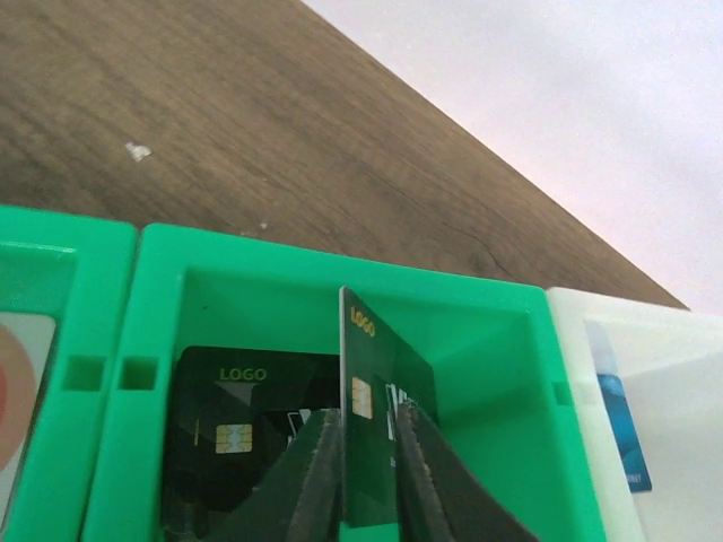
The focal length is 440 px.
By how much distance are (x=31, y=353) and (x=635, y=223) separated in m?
0.328

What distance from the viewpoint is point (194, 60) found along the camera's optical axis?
23.4 centimetres

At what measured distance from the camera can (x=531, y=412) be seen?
0.442 feet

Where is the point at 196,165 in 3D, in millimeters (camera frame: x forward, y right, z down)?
(206, -80, -51)

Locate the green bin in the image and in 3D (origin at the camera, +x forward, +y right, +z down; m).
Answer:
[475,305], at (0.136, 0.034, 0.009)

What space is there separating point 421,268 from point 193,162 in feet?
0.405

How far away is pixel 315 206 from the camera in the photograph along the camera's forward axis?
223mm

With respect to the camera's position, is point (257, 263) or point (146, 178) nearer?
point (257, 263)

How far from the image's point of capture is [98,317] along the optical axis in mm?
91

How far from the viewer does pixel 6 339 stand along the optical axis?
0.372ft

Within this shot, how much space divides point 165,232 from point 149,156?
0.116 m

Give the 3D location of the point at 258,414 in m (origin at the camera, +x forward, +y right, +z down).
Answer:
(0.135, -0.033, 0.043)

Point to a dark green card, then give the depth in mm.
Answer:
(379,395), 105 mm

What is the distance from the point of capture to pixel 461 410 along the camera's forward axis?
164 mm

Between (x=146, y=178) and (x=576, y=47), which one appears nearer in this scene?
(x=146, y=178)

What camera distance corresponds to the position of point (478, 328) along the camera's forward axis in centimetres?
14.9

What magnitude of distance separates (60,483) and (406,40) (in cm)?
28.9

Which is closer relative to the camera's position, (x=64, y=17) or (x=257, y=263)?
(x=257, y=263)

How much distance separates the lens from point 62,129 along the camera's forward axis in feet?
0.617
